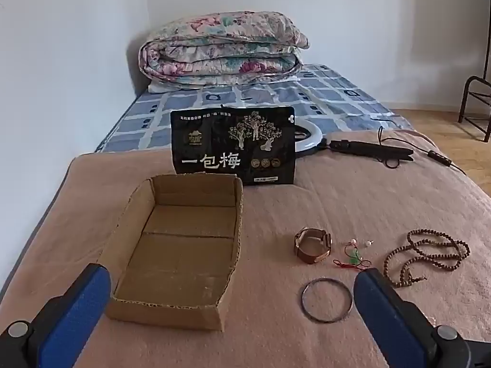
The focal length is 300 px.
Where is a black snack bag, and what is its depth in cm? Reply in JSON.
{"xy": [250, 144], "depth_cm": 55.3}
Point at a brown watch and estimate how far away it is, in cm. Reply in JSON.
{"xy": [308, 235], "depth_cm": 44.3}
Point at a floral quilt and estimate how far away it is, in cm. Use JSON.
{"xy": [221, 47], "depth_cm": 117.2}
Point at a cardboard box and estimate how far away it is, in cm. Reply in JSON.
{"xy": [170, 254], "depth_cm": 43.0}
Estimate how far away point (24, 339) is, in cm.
5.9
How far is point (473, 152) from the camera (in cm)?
127.2
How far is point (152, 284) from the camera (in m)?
0.381
